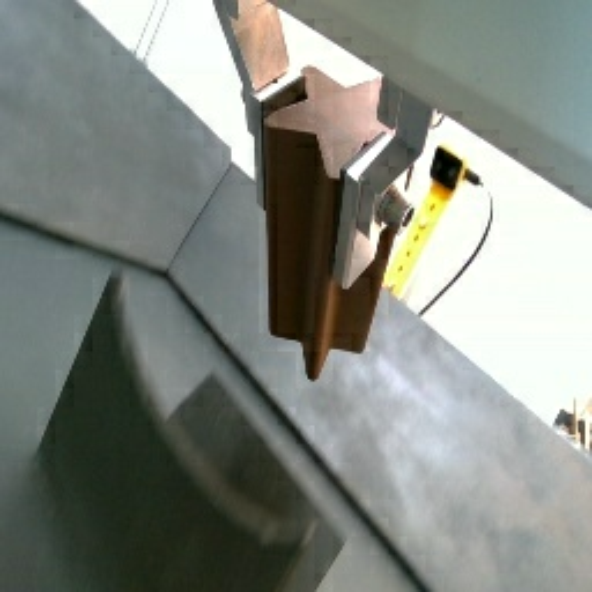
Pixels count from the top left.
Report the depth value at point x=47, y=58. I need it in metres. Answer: 0.351
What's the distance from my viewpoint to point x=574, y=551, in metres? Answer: 0.308
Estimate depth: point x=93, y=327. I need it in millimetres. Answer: 163
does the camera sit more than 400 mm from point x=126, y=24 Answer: Yes.
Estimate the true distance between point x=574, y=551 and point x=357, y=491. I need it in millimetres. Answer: 186
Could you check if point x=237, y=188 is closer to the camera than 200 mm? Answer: No.
